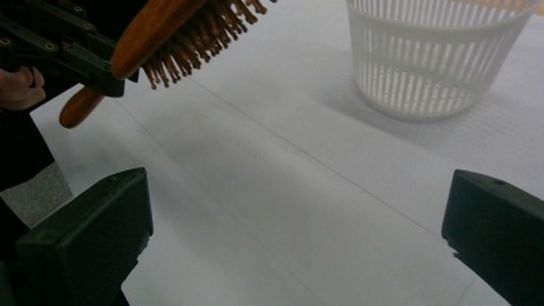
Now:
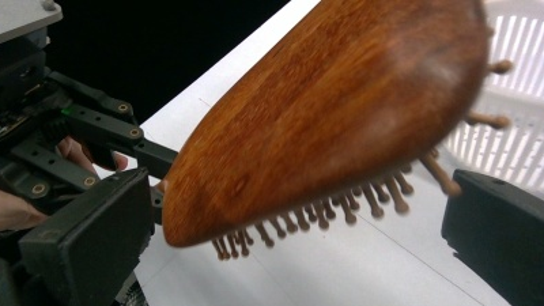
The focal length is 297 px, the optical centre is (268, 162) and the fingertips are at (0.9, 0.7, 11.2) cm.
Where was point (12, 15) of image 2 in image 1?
out of view
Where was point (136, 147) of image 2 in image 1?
[90, 34]
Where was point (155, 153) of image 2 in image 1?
[105, 40]
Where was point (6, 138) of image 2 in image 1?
out of view
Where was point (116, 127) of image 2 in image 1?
[72, 19]
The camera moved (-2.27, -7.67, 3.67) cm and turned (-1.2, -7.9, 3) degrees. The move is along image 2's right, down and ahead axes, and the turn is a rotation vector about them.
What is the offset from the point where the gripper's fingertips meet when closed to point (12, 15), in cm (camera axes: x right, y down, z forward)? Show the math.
Match in image 1: out of view, so can't triangulate
Depth by eye ≈ 14.0 cm
Right of the camera ≈ -12.2 cm
Down from the camera ≈ -7.0 cm
From the fingertips = (right, down, depth) - fingertips = (-12.2, -7.0, 14.0) - (0.9, 0.7, 11.2) = (-13.1, -7.7, 2.8) cm
Between the fingers? no
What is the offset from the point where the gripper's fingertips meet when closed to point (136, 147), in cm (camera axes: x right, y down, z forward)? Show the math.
Match in image 1: (90, 34)
Lens distortion: small
Without the rotation = (90, 34) rotated by (1.2, 7.9, -3) degrees = (134, 44)
Disparity in y = 44 - 147 = -103 px
Pixels from centre = 44 - 162 = -118 px
Depth = (focal length × move down - pixels from centre × move ahead) / disparity = (297 × (-7.67) - (-118) × 3.67) / (-103) = (-2277.99 - (-433.06)) / (-103) = -1844.93 / (-103) = 17.9 cm
Right of the camera = (x - centre x) × depth / focal length = (136 - 268) × 17.9 / 297 = -8.0 cm
Down from the camera = (y - centre y) × depth / focal length = (147 - 162) × 17.9 / 297 = -0.9 cm
From the fingertips = (right, down, depth) - fingertips = (-8.0, -0.9, 17.9) - (0.9, 0.7, 11.2) = (-8.9, -1.6, 6.7) cm
Between the fingers? no
